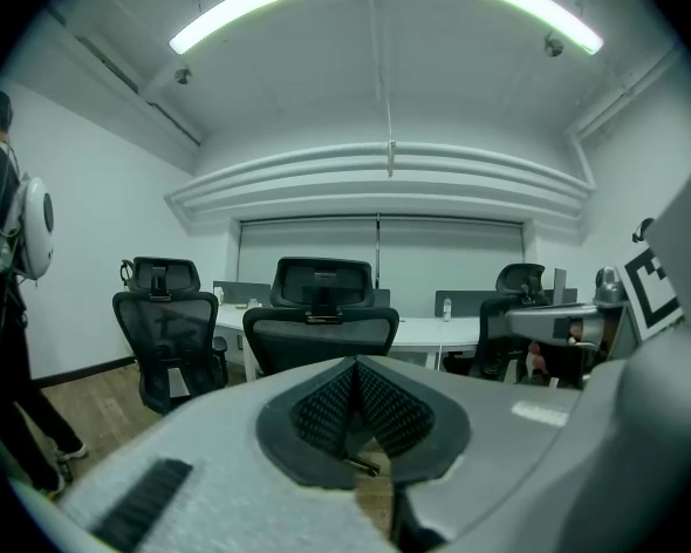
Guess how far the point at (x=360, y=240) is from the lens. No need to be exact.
It's about 182 centimetres away.

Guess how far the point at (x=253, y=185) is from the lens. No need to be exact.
It's about 169 centimetres away.

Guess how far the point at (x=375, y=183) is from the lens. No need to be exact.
It's about 151 centimetres away.

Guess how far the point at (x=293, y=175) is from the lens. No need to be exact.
It's about 141 centimetres away.

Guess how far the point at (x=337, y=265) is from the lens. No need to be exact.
It's about 49 centimetres away.

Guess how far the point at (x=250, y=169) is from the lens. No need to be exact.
It's about 128 centimetres away.

